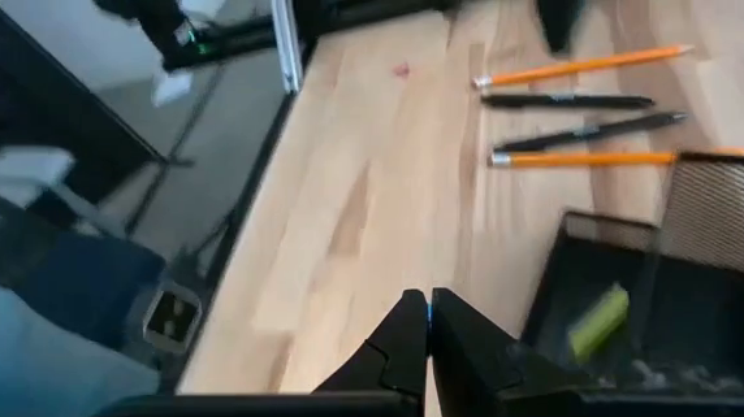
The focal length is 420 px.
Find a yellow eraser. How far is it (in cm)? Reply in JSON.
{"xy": [605, 317], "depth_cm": 25.7}
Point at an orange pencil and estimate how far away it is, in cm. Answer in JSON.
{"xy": [654, 53], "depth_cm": 36.6}
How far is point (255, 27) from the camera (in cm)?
62.9
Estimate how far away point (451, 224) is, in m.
0.34
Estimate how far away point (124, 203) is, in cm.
206.8
